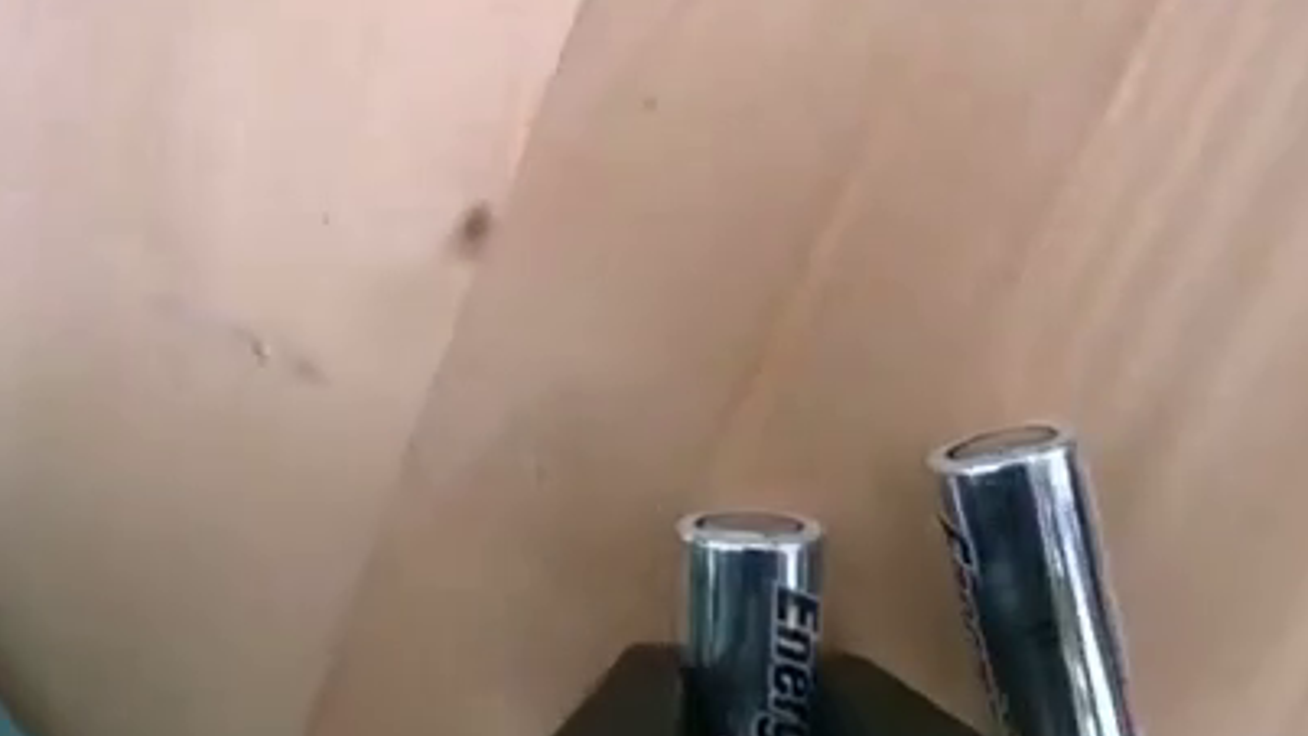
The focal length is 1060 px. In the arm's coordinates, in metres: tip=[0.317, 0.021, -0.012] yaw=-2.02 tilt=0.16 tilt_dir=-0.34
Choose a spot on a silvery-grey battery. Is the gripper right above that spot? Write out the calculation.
Silvery-grey battery: at (749, 646)
Going straight down, the gripper lands at: (766, 692)
Error right in the image ≈ -0.002 m
Error up in the image ≈ 0.010 m
Image right, in the arm's axes = (cos(yaw), sin(yaw)) = (cos(-2.02), sin(-2.02)) = (-0.434, -0.901)
Image up, in the arm's axes = (-sin(yaw), cos(yaw)) = (0.901, -0.434)
Move = error right · image right + error up · image up = -0.002 · (-0.434, -0.901) + 0.010 · (0.901, -0.434) = (0.010, -0.003) m
New position = tip + move = (0.317, 0.021) + (0.010, -0.003) = (0.327, 0.018) m
Length of the move = √(0.010² + (-0.003)²) = 0.010 m
Lined up (within 0.02 m)? 0.010 < 0.02, so yes
